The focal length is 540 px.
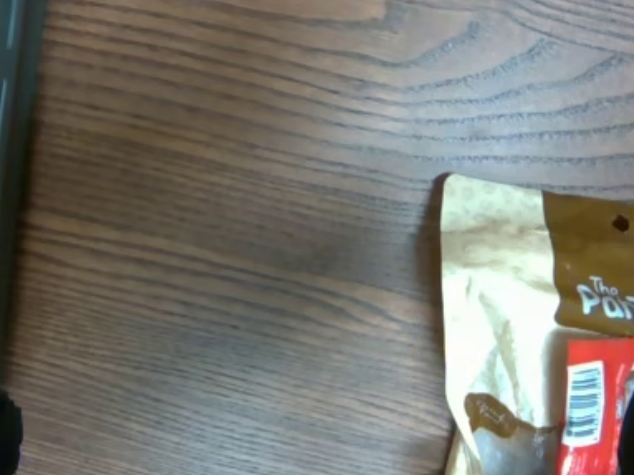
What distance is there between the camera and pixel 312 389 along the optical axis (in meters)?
0.260

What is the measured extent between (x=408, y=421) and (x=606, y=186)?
143mm

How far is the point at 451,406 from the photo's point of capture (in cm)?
24.2

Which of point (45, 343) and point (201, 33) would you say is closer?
point (201, 33)

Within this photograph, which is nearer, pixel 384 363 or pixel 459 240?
pixel 459 240

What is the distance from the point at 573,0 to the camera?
9.00 inches

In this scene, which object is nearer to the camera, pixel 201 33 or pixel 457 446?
pixel 201 33

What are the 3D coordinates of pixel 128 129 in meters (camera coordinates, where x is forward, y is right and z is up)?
(0.239, -0.085, 0.048)

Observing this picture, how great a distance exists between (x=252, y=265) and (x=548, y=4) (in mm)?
173

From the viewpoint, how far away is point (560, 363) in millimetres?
220

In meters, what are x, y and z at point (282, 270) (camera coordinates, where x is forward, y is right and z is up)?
(0.250, -0.016, -0.015)

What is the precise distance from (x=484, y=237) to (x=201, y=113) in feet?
0.445

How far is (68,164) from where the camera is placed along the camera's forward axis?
0.792 feet

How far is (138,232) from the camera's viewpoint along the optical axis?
0.809 ft

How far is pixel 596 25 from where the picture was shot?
230 millimetres

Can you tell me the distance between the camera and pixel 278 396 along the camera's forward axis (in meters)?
0.261

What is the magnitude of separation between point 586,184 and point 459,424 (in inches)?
4.81

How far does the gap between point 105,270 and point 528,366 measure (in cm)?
19.2

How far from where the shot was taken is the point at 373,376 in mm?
258

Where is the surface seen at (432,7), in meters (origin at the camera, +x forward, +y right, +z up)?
(0.229, 0.050, 0.099)
